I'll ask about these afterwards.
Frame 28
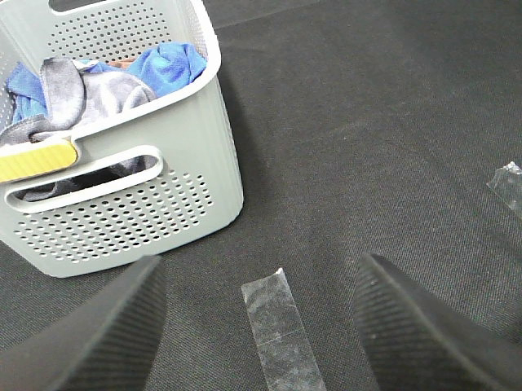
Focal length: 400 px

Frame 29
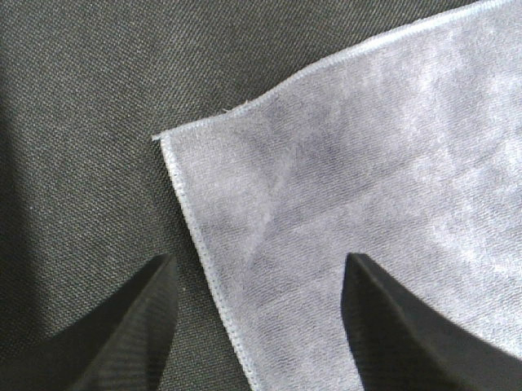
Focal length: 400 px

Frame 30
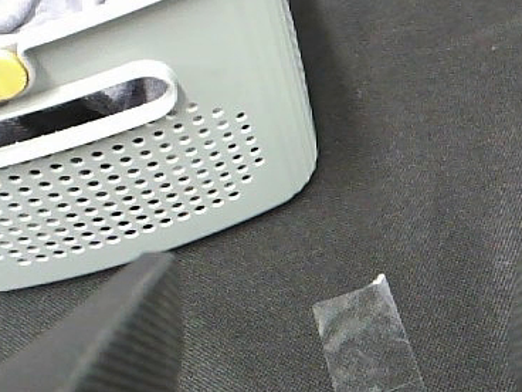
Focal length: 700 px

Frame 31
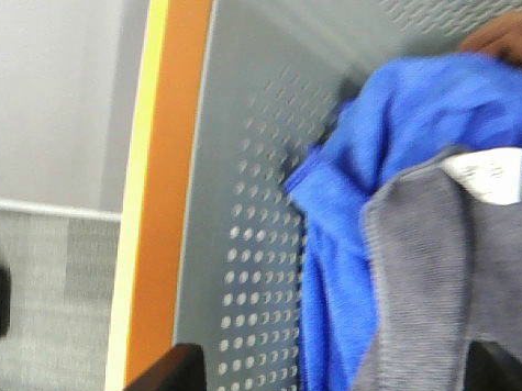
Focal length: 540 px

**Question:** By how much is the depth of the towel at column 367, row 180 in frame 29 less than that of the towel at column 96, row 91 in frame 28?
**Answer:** 11 inches

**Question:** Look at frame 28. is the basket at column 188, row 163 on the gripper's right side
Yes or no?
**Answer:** no

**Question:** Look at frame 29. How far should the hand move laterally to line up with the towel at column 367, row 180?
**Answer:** 2 inches right

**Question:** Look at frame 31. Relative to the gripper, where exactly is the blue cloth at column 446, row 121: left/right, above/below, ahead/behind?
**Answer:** 2 inches right / 1 inch up / 7 inches forward

